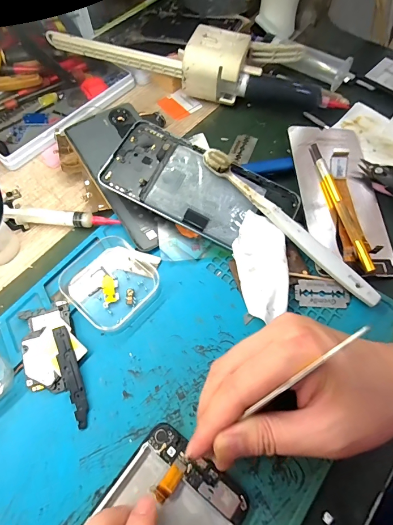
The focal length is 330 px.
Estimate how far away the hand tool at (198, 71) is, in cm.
36.1
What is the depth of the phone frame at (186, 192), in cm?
28.9
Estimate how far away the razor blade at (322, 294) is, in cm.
26.4
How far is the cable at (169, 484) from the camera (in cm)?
20.3
